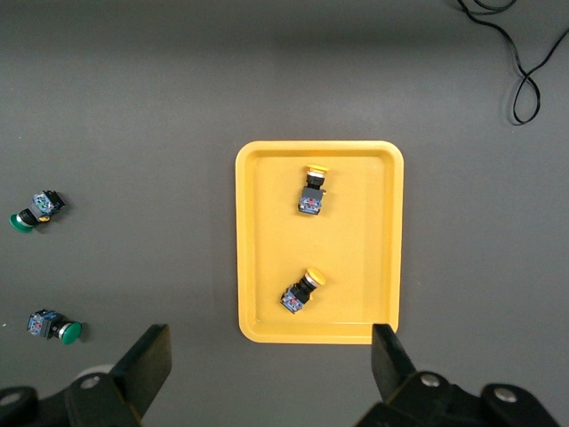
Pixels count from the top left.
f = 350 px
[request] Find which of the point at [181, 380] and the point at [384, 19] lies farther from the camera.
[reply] From the camera's viewpoint, the farther of the point at [181, 380] and the point at [384, 19] is the point at [181, 380].
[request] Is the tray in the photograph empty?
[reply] No, the tray is not empty.
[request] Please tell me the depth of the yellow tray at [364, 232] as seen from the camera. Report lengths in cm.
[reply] The camera is separated from the yellow tray at [364, 232] by 57.6 cm.
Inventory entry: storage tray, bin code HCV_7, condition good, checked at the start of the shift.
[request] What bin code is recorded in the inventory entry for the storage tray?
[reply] The recorded bin code is HCV_7.
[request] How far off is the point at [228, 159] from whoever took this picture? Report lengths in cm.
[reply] Judging by eye, the point at [228, 159] is 57.5 cm from the camera.
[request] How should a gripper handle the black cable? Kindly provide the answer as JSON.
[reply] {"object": "black cable", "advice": "Grip it gently along a free section, lift it slowly, and avoid pulling it taut or bending it sharply."}
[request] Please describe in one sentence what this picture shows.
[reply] The picture shows a grey surface viewed from above, with two small yellow-topped objects in a yellow tray, two similar green-topped objects to its left, a black cable at the upper right, and dark gripper parts along the bottom edge.
